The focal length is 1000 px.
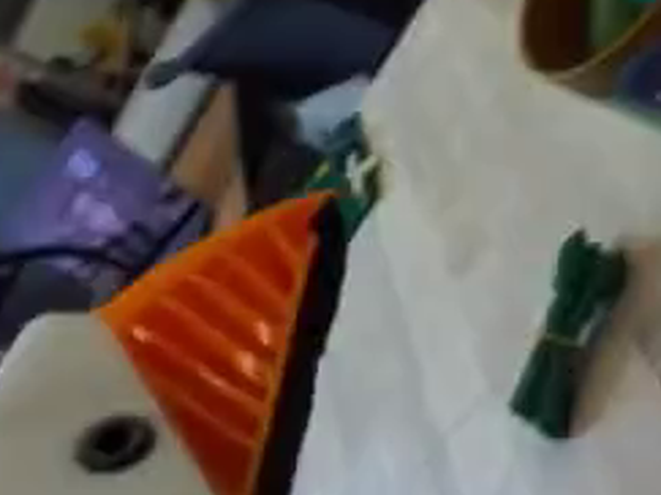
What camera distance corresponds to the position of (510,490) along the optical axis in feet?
1.685

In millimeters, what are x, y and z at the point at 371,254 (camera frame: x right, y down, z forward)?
(33, 5, 798)

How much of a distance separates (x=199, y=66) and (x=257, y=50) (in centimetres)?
13.8

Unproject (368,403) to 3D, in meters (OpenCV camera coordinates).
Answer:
(0.028, 0.106, 0.698)

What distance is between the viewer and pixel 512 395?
499mm

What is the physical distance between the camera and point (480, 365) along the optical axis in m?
0.587

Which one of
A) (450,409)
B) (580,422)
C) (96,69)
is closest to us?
(580,422)

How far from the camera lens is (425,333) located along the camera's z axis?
66.4 centimetres

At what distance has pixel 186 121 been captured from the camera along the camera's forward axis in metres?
2.120

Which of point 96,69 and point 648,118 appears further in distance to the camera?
point 96,69

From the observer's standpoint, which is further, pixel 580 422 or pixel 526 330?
pixel 526 330

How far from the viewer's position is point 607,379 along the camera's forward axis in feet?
1.554

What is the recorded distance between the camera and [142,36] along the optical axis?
4530 millimetres

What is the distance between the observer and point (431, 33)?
0.877 metres

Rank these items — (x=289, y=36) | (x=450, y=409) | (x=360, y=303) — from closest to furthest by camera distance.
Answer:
(x=450, y=409)
(x=360, y=303)
(x=289, y=36)

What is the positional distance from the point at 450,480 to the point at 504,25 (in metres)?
0.353

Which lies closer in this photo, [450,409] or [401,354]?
[450,409]

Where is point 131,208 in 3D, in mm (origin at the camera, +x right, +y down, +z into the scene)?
(-304, -65, 1666)

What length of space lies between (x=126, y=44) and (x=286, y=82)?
2.963m

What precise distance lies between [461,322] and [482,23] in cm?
27.9

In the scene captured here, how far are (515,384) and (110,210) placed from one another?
122.3 centimetres

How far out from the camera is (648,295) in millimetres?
469

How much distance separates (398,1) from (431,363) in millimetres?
920
